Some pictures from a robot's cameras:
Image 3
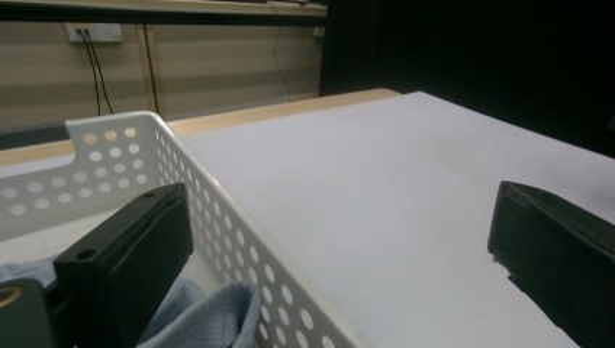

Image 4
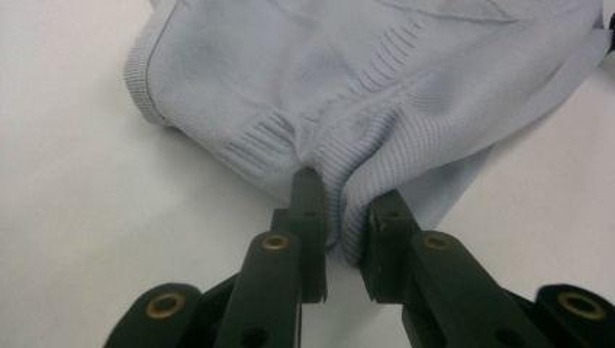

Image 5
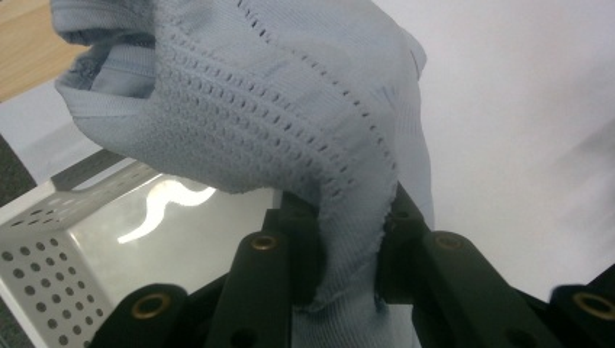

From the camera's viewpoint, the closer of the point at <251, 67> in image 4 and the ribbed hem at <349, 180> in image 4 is the ribbed hem at <349, 180> in image 4.
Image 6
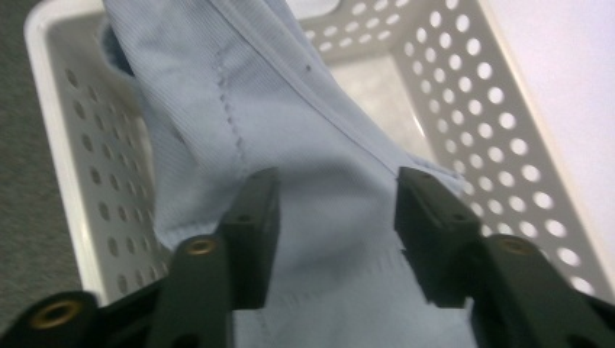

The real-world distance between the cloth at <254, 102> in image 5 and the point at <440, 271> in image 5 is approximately 5.6 centimeters.
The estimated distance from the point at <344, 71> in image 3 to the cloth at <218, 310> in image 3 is 138.7 centimeters.
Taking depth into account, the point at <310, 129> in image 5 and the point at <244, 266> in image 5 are 3.6 centimeters apart.
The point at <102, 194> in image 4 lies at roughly 12.4 centimeters from the camera.
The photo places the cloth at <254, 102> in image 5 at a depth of 7.8 centimeters.
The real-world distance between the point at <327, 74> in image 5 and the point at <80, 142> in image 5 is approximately 31.2 centimeters.
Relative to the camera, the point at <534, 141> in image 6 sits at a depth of 15.7 centimeters.
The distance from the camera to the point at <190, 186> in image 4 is 13.3 centimeters.
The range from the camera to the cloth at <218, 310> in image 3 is 15.9 centimeters.
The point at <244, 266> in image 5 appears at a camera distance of 6.4 centimeters.
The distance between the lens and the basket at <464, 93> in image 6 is 18.9 centimeters.
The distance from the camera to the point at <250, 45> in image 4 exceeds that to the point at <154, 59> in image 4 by 4.2 centimeters.
